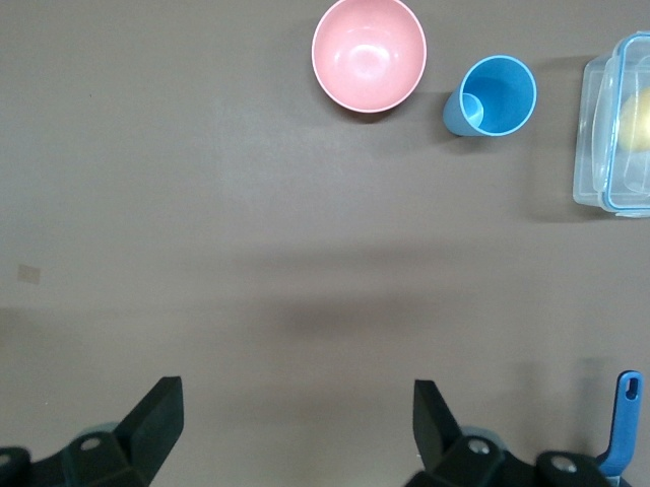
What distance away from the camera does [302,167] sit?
0.529m

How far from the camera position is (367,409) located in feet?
1.903

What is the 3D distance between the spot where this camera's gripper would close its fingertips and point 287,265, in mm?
387

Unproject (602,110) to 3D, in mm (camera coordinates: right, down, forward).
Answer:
(335, -165, 474)

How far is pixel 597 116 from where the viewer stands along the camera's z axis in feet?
1.578

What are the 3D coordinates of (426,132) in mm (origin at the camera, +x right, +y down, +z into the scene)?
(132, -151, 524)

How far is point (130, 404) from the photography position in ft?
1.882

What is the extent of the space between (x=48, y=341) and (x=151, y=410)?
0.561m

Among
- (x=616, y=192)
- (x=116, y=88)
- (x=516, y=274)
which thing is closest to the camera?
(x=616, y=192)

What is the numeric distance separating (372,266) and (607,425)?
43.9cm

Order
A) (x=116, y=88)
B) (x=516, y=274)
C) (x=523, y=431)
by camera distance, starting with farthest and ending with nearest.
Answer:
(x=523, y=431) → (x=516, y=274) → (x=116, y=88)

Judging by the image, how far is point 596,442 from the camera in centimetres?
59.4

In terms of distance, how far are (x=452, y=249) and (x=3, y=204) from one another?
24.33 inches

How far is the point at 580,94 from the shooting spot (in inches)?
20.50

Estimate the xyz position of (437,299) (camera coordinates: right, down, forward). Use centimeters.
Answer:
(15.5, 7.8, 55.7)

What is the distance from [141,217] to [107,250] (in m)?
0.068

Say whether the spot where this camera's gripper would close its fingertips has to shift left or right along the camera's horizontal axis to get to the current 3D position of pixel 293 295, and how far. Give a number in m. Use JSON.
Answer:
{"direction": "left", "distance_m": 0.038}

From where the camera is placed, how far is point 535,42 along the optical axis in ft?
1.673

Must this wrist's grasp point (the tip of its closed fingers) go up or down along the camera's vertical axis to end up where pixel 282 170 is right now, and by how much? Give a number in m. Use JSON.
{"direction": "up", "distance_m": 0.160}

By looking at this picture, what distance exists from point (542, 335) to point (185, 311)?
1.692 feet

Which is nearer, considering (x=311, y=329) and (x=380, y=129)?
(x=380, y=129)

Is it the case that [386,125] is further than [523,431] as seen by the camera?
No

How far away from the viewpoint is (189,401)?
0.574m

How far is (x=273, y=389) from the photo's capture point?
573 millimetres

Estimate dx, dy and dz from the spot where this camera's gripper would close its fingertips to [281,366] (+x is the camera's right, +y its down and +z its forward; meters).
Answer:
(-0.055, 0.117, 0.405)

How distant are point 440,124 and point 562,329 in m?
0.345
